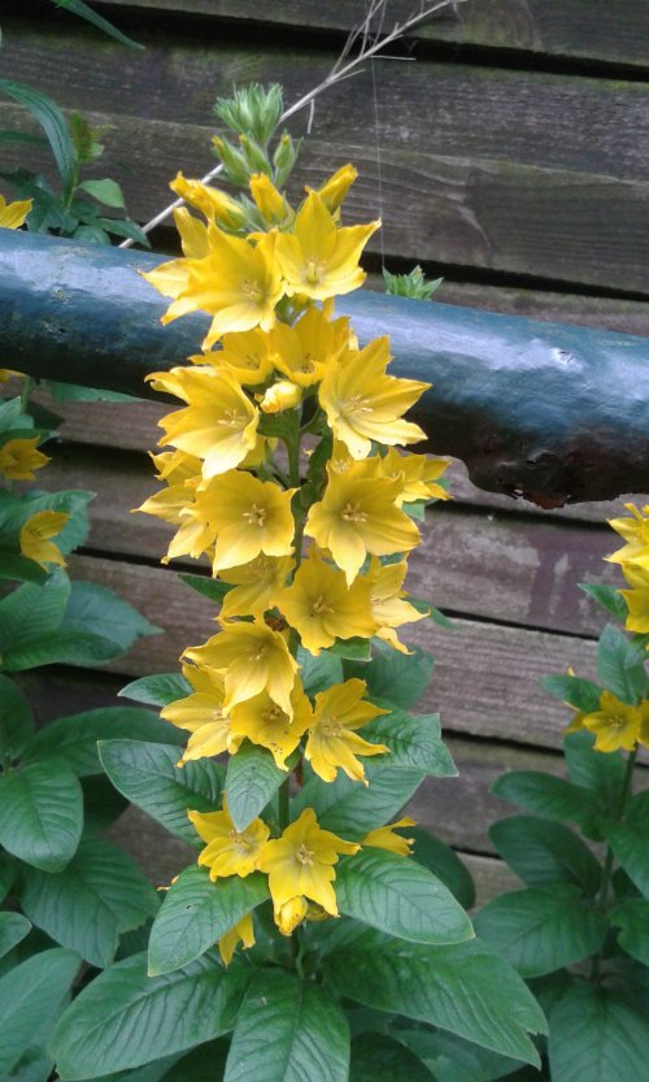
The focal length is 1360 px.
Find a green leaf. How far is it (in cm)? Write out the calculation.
Position in the image: (441, 989)
Endpoints: (327, 955), (543, 1022)
Apparent size = sqrt((543 - 327)^2 + (1022 - 955)^2) = 226 px
Real size: about 10.8 cm
Depth = focal length * real size / apparent size = 1360 * 10.8 / 226 = 65.0 cm
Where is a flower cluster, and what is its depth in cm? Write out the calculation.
Position in the image: (283, 516)
Endpoints: (264, 178), (296, 925)
Apparent size = sqrt((296 - 264)^2 + (925 - 178)^2) = 748 px
Real size: about 31.2 cm
Depth = focal length * real size / apparent size = 1360 * 31.2 / 748 = 56.7 cm
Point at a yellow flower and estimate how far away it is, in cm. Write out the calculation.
Position in the image: (227, 285)
Endpoints: (160, 291), (279, 274)
Apparent size = sqrt((279 - 160)^2 + (291 - 274)^2) = 120 px
Real size: about 4.8 cm
Depth = focal length * real size / apparent size = 1360 * 4.8 / 120 = 54.4 cm
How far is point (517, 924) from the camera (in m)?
0.875
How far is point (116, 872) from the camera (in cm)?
87.6
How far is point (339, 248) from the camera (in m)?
0.557
